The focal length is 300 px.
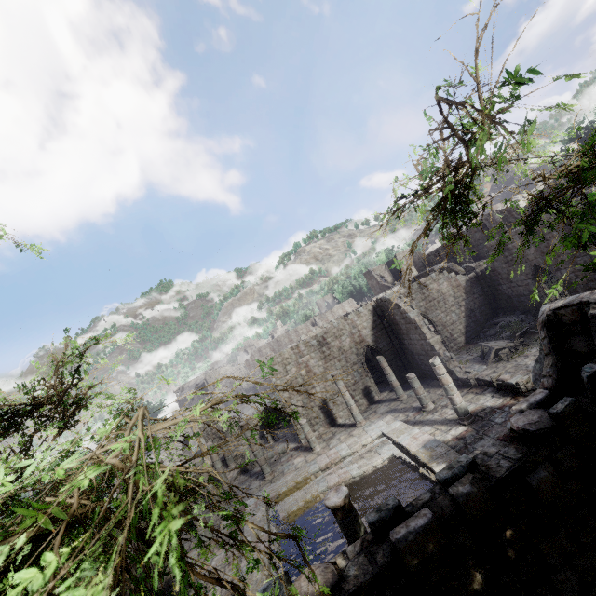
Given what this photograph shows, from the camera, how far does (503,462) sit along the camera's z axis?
4.36m

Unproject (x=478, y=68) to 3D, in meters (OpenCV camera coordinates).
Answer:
(1.32, -1.68, 2.18)

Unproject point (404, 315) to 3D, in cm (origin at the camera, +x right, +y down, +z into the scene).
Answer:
(752, 121, 2102)

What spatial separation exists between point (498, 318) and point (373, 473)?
56.5 ft

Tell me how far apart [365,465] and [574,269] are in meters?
17.7

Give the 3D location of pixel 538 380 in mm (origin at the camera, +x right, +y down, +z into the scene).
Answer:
(4519, 1547, 5594)

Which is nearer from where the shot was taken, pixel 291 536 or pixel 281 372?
pixel 291 536

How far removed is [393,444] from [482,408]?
4831 millimetres

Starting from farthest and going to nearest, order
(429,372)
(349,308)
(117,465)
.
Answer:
(349,308)
(429,372)
(117,465)

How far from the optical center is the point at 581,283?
18.7 m

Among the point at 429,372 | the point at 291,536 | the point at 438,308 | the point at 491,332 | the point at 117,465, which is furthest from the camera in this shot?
the point at 438,308

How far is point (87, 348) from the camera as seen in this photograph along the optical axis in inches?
137

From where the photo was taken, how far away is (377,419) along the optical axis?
65.4 feet

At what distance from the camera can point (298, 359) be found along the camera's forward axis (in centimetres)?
2348

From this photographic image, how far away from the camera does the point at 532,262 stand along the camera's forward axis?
21031 mm

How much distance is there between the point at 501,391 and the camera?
15.4 meters

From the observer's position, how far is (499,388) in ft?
50.6

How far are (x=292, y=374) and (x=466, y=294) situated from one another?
16478 millimetres

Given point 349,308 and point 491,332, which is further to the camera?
point 349,308

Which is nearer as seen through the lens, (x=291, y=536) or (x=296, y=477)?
(x=291, y=536)

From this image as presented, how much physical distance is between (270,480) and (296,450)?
3228mm

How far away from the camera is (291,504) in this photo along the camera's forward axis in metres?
15.8

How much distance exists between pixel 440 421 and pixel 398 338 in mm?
8876
